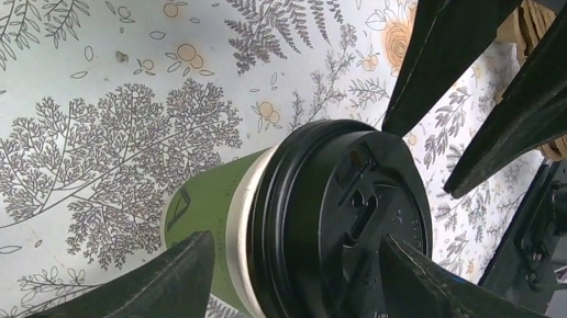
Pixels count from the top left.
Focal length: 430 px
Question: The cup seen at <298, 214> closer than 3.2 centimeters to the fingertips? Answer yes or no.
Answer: yes

